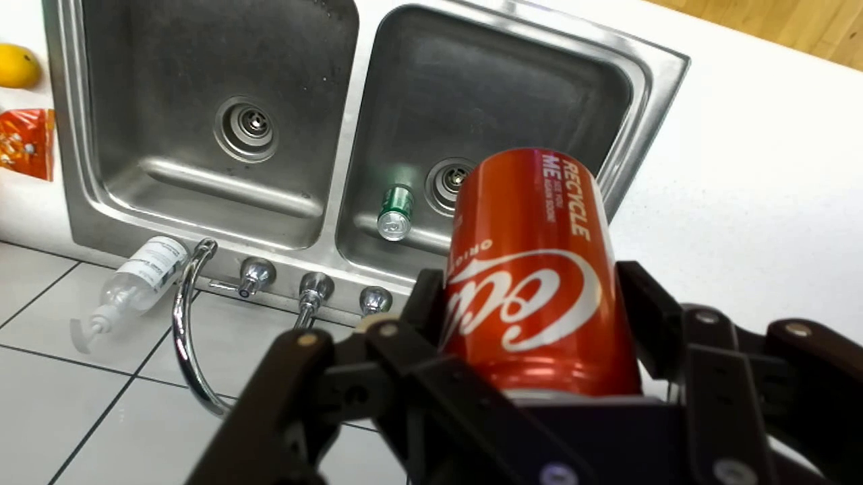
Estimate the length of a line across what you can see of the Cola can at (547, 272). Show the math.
Actual span ≈ 5.0 cm
Opposite edges: (446, 272), (613, 272)
Span in the image = 613 - 446 = 167 px
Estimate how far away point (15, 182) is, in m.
0.775
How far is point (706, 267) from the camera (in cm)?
79.5
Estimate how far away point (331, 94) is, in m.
0.811
